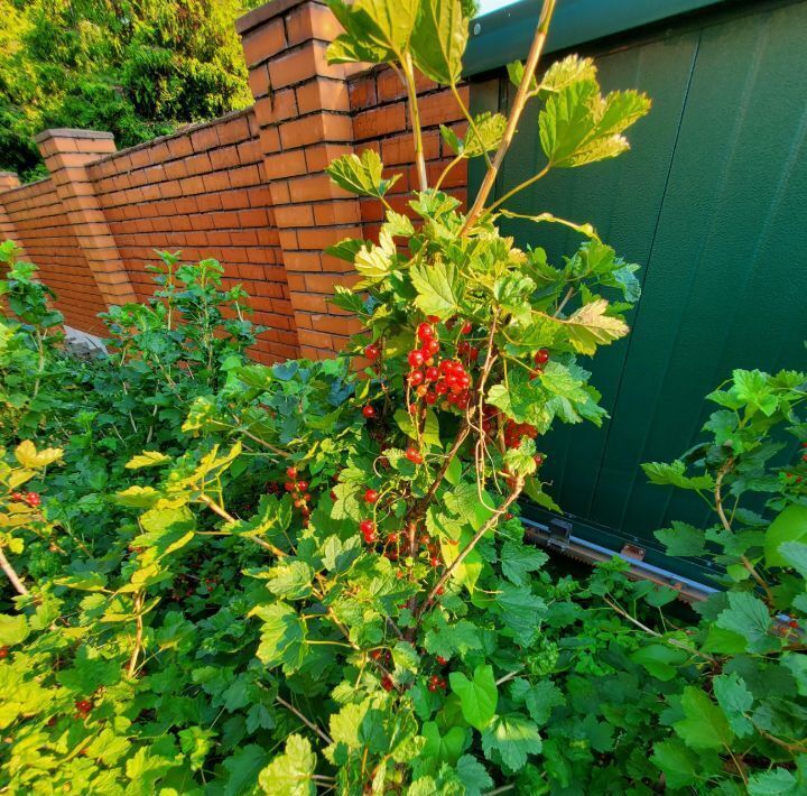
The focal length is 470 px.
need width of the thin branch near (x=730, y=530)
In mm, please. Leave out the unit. 6
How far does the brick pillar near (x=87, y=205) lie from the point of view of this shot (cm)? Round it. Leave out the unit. 290
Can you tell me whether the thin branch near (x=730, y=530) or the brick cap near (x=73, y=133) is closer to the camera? thin branch
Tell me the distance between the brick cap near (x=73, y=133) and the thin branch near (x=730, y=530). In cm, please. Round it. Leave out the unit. 364
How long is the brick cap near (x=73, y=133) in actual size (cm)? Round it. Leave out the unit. 47
